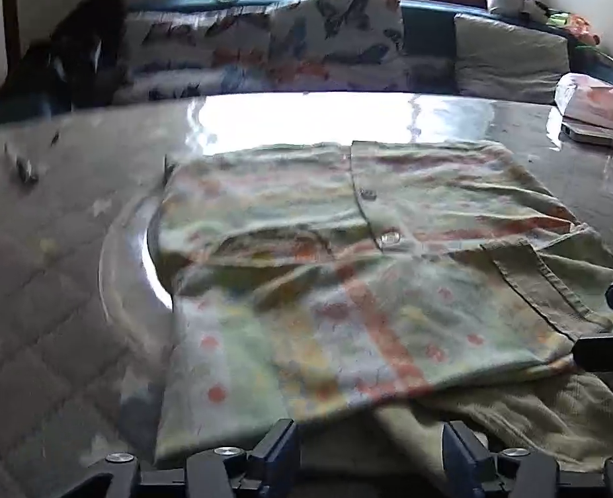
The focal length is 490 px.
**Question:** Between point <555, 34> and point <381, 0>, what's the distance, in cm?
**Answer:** 87 centimeters

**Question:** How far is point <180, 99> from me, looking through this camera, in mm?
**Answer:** 1699 millimeters

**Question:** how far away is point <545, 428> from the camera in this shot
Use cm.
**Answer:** 19 centimeters

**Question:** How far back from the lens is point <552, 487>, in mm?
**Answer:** 76 millimeters

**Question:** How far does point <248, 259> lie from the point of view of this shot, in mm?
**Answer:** 315 millimeters

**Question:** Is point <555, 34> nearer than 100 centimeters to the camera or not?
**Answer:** No

